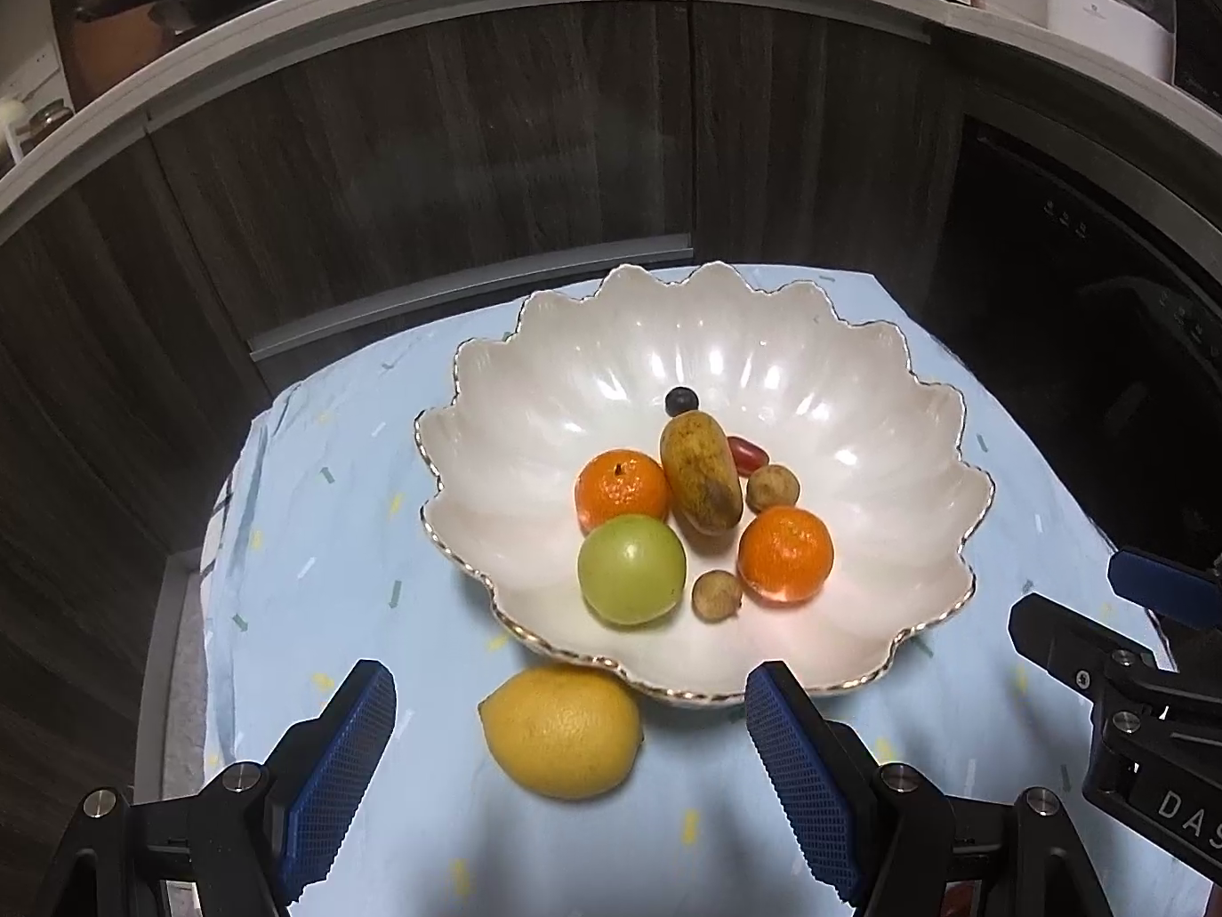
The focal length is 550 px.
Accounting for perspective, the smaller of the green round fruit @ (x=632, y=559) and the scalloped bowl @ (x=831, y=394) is the green round fruit.
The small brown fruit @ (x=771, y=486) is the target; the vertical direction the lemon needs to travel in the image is up.
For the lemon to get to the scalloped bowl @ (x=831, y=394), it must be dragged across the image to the right.
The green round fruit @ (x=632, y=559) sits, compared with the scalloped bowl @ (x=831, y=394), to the left in the photo.
